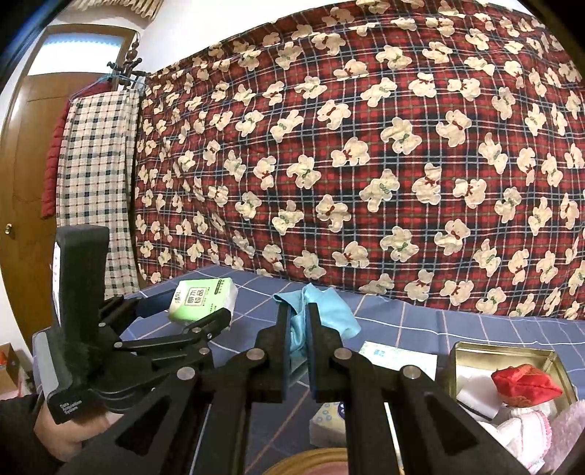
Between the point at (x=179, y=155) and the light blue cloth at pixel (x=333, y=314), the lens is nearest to the light blue cloth at pixel (x=333, y=314).
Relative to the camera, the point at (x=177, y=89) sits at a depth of 0.582 metres.
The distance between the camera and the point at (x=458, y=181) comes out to 0.319 metres.
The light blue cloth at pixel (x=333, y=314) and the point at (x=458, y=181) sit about 0.376 metres from each other.
